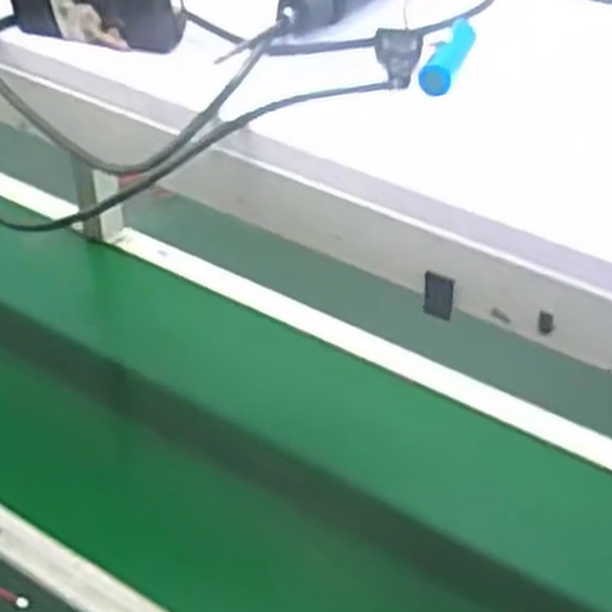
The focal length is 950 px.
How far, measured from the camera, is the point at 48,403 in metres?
1.279

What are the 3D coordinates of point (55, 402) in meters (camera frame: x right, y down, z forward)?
(-0.333, 0.131, 1.280)

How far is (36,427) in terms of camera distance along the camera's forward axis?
4.204 feet

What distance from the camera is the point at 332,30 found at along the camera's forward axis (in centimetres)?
57.8

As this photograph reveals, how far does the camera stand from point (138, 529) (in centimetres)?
130.4

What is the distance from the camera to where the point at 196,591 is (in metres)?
1.294

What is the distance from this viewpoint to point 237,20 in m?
0.656

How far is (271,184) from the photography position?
1.622 feet

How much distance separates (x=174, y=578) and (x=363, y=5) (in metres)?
0.930

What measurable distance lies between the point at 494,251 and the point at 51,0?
0.956 feet

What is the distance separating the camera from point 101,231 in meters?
1.313

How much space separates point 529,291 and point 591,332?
34 mm

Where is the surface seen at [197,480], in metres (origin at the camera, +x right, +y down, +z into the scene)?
(-0.148, 0.241, 1.296)

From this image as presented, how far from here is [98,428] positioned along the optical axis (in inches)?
50.71

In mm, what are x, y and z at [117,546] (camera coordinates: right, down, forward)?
(-262, 335, 1308)
